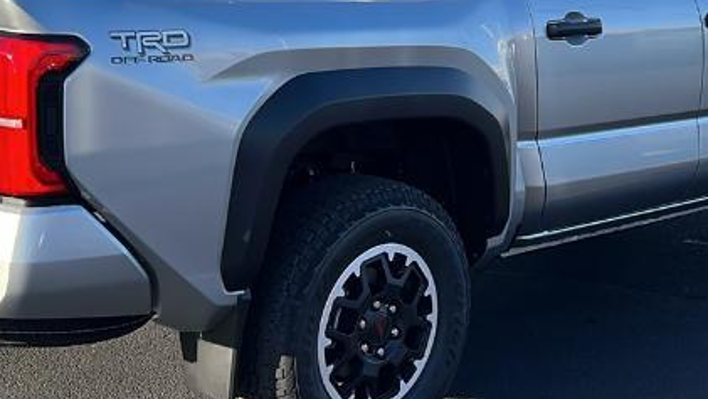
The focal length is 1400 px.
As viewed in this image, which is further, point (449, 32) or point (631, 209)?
point (631, 209)

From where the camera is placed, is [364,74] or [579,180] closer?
[364,74]

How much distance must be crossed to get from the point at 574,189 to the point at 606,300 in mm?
1212

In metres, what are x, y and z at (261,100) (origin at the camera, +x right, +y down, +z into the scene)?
(-0.24, -0.26, 3.65)

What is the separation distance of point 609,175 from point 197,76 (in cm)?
181

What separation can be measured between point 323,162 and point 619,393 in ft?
4.31

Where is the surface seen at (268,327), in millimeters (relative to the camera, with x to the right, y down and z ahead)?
(-232, 345, 3812)

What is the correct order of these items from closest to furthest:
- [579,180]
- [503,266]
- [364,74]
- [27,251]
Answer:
[27,251] < [364,74] < [579,180] < [503,266]

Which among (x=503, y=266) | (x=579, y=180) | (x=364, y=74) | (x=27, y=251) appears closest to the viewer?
(x=27, y=251)

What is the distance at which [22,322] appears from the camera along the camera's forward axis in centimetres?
344

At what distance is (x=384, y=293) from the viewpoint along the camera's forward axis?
4.11 meters

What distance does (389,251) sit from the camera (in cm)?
405

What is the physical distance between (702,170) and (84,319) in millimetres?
2605

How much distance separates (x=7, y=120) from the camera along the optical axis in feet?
10.6

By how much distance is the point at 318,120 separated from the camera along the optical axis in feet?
12.4

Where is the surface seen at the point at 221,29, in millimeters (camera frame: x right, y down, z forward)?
(-338, -433, 3544)

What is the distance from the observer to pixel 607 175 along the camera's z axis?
4.77 meters

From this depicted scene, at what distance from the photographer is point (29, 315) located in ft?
11.0

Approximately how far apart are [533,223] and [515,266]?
1693mm

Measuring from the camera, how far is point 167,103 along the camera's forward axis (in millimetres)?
3430

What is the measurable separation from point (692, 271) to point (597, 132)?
5.52ft

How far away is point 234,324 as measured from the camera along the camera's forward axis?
375cm

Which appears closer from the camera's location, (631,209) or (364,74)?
(364,74)
